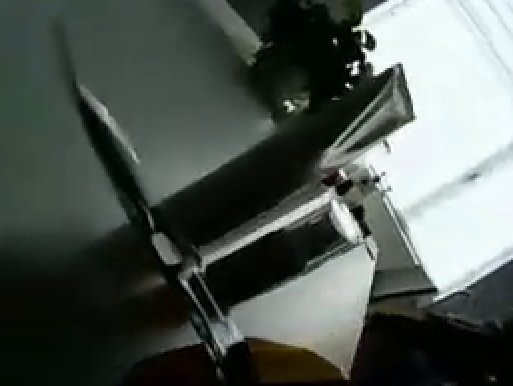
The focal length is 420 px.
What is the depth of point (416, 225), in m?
2.28
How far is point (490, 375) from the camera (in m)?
0.24
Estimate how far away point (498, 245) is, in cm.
207.8
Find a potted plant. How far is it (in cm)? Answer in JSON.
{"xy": [312, 59], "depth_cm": 100.8}
